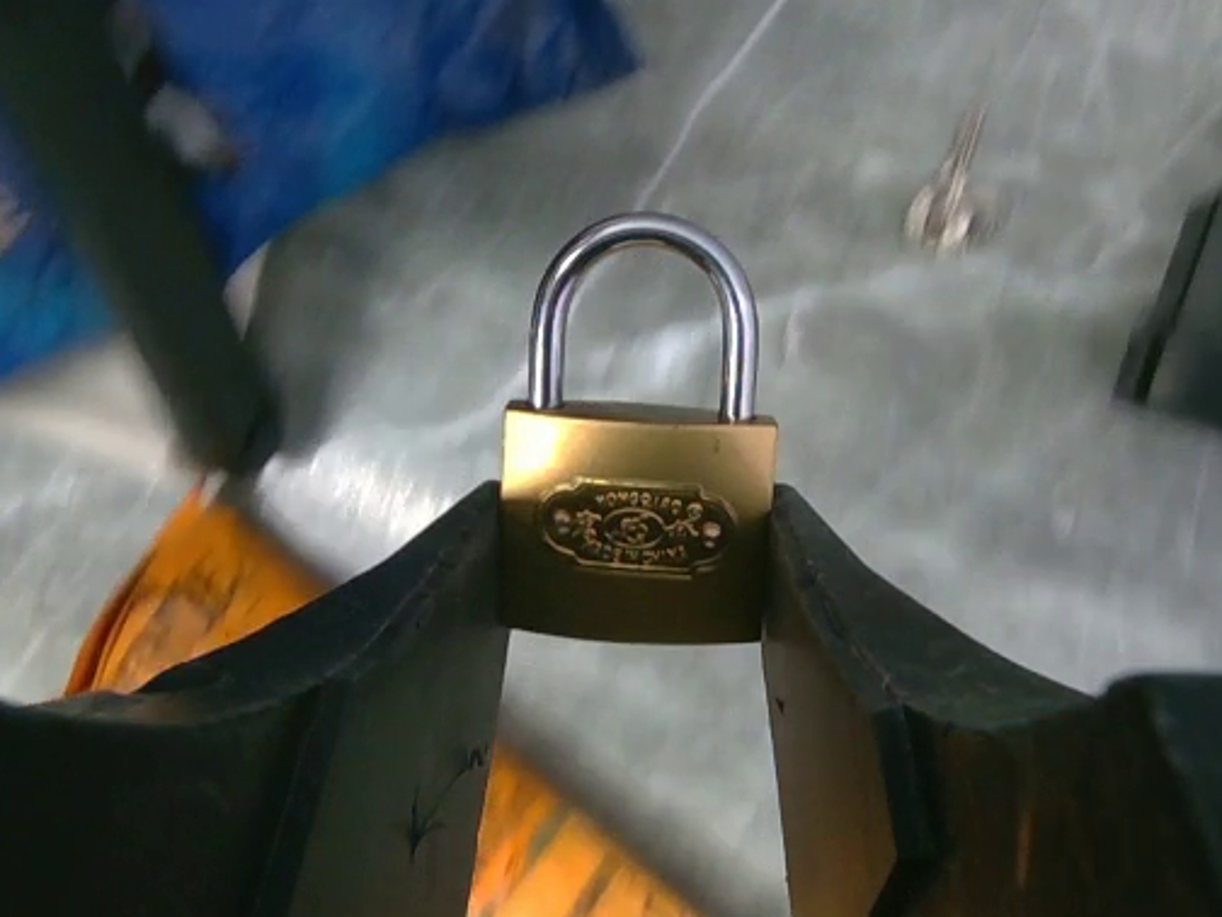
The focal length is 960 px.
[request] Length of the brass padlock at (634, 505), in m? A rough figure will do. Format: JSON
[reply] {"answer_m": 0.06}
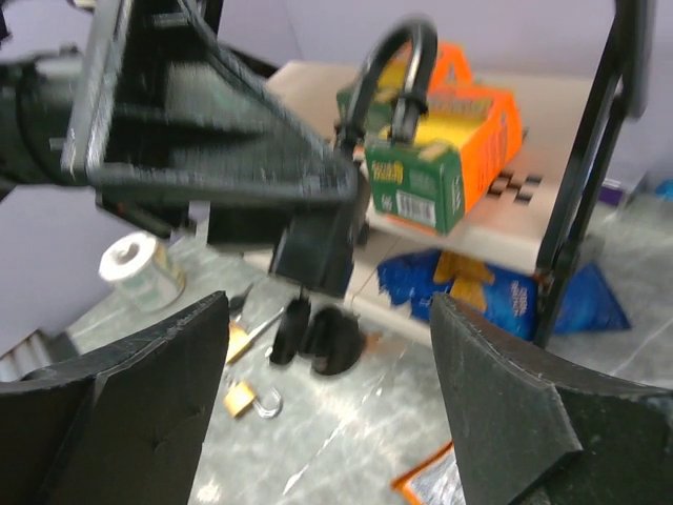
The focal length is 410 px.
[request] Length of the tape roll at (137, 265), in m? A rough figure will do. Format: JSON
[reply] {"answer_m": 0.14}
